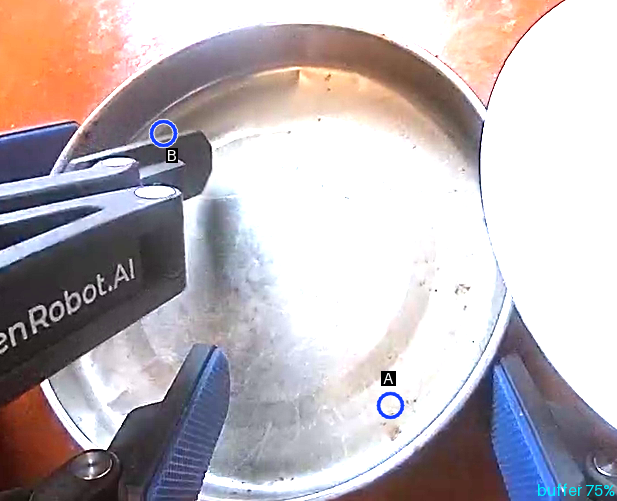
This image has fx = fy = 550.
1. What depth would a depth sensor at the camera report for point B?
17.1 cm.
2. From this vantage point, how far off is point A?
12.6 cm.
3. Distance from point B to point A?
10.8 cm.
